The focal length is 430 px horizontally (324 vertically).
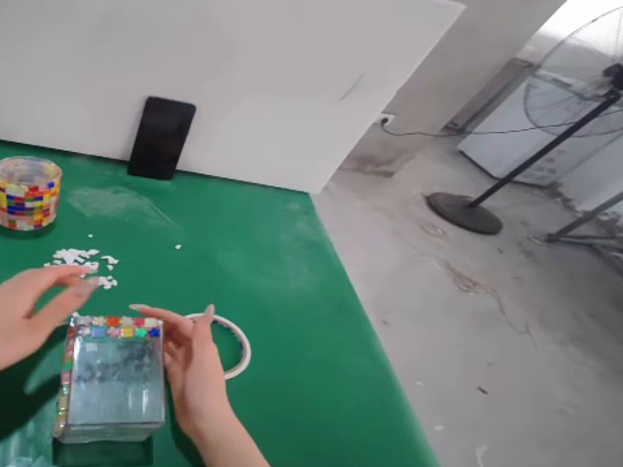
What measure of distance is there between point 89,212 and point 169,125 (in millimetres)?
210

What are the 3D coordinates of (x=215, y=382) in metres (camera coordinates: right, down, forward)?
(-0.076, 0.154, 0.337)

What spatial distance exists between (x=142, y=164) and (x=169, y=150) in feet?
0.171

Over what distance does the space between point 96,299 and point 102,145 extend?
32.3cm

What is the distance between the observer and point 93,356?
307 millimetres

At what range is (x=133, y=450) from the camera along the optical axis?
32.6 centimetres

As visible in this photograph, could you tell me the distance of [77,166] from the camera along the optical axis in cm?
57.0

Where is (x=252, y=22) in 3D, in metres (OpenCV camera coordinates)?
(-0.071, -0.351, 0.508)

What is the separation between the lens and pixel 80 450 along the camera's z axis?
30.4 centimetres

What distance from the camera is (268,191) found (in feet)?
2.421

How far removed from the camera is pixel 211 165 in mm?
669

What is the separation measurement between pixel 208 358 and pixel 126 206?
333 mm

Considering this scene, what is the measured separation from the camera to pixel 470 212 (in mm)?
2844

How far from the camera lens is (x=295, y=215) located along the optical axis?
70.3 cm

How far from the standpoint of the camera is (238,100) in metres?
0.586

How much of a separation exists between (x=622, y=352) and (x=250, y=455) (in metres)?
2.309

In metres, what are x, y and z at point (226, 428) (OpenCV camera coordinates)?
(-0.066, 0.192, 0.328)
